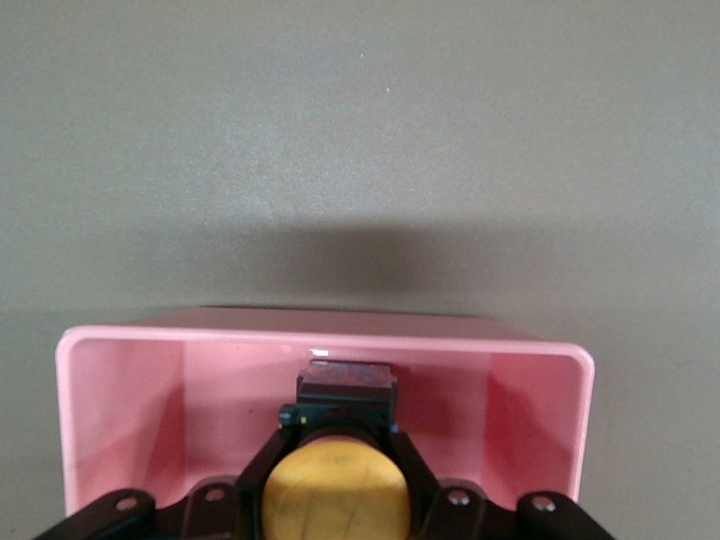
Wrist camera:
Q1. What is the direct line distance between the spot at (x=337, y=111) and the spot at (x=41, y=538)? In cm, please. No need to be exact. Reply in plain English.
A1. It's about 16cm.

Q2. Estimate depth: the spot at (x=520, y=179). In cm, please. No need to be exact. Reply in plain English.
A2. Close to 20cm.

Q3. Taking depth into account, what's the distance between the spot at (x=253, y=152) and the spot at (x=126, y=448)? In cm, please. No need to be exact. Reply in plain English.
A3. approx 12cm

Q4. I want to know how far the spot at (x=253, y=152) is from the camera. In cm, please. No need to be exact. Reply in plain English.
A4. That's 20cm.

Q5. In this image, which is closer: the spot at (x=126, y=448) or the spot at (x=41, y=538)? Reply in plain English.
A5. The spot at (x=41, y=538), I think.

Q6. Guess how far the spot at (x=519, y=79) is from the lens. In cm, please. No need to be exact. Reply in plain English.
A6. It's about 19cm away.

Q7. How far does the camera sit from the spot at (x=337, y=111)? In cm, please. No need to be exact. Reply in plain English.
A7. 19cm from the camera.

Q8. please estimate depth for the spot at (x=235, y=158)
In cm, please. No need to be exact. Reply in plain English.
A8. It's 20cm away.

